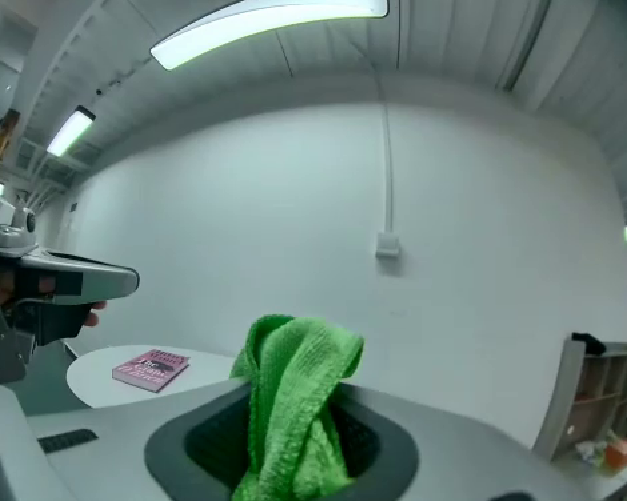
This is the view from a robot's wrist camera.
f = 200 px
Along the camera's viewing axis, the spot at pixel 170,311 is 91 cm out.
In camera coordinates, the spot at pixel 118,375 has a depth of 33 cm.
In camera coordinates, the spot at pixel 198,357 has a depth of 65 cm.
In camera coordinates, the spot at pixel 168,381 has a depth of 41 cm.
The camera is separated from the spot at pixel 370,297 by 75 cm.
